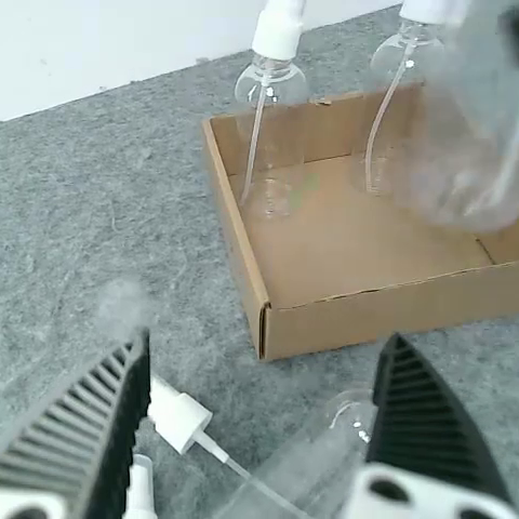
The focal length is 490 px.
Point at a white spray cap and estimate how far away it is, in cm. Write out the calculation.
Position in the image: (279, 26)
Endpoints: (257, 21), (300, 32)
Apparent size = √((300 − 257)² + (32 − 21)²) = 44 px
Actual size ≈ 2.2 cm
Distance from the camera = focal length × actual size / apparent size = 490 × 2.2 / 44 = 24.5 cm
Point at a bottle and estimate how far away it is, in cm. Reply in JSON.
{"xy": [271, 91], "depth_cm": 26.1}
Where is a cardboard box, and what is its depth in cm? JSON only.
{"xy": [344, 273], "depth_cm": 29.0}
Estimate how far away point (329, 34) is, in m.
0.483
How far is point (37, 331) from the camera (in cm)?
28.5
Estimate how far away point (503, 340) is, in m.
0.254
